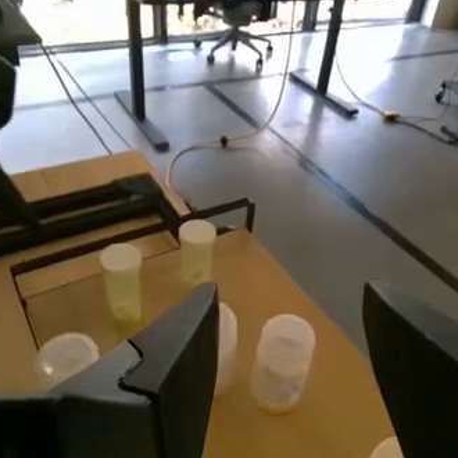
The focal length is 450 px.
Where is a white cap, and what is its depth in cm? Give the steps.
Position in the image: (122, 256)
Endpoints: (100, 257), (140, 257)
Apparent span = 140 - 100 = 40 px
Physical span ~ 2.6 cm
Depth = focal length * physical span / apparent span = 450 * 2.6 / 40 = 29.2 cm
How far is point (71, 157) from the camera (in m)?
2.348
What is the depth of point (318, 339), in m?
0.337
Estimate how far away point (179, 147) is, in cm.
256.0
